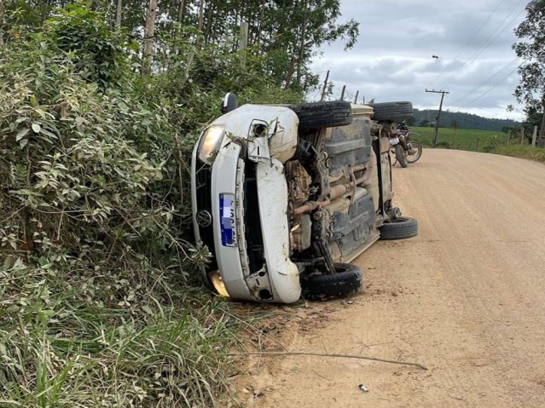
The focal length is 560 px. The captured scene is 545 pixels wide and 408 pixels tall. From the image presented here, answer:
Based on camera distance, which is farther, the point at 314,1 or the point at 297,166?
the point at 314,1

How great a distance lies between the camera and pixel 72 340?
2.90 m

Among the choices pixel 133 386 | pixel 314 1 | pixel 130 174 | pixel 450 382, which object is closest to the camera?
pixel 133 386

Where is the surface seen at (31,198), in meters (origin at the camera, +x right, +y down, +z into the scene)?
(-1.40, -0.03, 3.28)

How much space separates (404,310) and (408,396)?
1.39m

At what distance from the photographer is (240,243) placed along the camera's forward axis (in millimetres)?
4016

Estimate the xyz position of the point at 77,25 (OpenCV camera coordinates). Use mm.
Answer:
(-1758, -1605, 5083)

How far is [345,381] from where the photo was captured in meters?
3.23

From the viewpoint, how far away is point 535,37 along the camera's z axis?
34.6 meters

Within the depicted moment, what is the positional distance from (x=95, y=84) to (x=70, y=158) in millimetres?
797

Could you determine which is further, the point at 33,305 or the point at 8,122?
the point at 8,122

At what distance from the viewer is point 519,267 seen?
5.51 m

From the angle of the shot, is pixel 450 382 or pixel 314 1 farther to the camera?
pixel 314 1

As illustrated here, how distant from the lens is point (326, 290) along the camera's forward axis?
4516mm

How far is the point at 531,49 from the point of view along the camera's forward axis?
3466 cm

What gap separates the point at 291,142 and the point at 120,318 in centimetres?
179

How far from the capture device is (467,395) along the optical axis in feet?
10.0

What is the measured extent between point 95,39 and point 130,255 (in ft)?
7.43

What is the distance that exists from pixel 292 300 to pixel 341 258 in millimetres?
1219

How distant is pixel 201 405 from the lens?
2.79 metres

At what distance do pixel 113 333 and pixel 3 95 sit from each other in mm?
1678

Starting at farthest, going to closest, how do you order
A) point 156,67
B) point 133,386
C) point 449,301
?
point 156,67
point 449,301
point 133,386

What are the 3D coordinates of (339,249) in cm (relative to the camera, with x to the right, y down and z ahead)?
(63, 43, 532)
